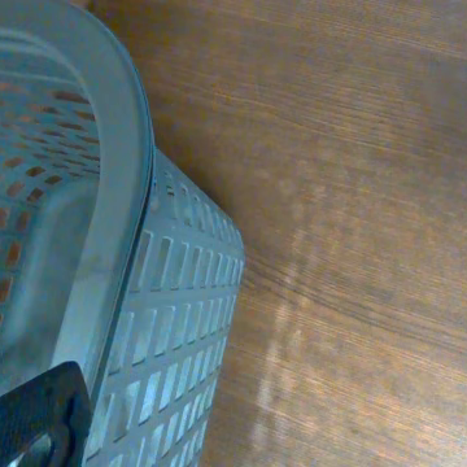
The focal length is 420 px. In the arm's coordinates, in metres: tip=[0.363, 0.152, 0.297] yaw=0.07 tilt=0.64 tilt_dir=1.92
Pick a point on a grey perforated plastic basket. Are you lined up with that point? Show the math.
Grey perforated plastic basket: at (31, 186)
Where the gripper would land, going straight down: (364, 322)
Gap right in the picture ~ -0.324 m
Gap up in the picture ~ 0.130 m
Picture right, in the arm's axes = (cos(yaw), sin(yaw)) = (cos(0.07), sin(0.07)) = (0.998, 0.070)
Picture up, in the arm's axes = (-sin(yaw), cos(yaw)) = (-0.070, 0.998)
Move = gap right * picture right + gap up * picture up = -0.324 * (0.998, 0.070) + 0.130 * (-0.070, 0.998) = (-0.332, 0.107) m
New position = tip + move = (0.363, 0.152) + (-0.332, 0.107) = (0.031, 0.259) m
Length of the move = sqrt((-0.332)**2 + 0.107**2) = 0.349 m
Lined up (within 0.02 m)? 0.349 >= 0.02, so no
